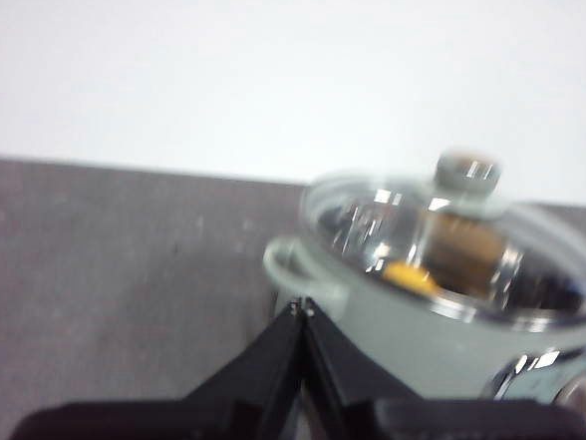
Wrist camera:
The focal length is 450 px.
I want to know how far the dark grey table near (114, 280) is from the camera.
approximately 48.1 centimeters
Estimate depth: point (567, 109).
approximately 88.6 centimeters
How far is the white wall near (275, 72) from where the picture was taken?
approximately 76.4 centimeters
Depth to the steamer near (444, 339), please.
approximately 25.9 centimeters
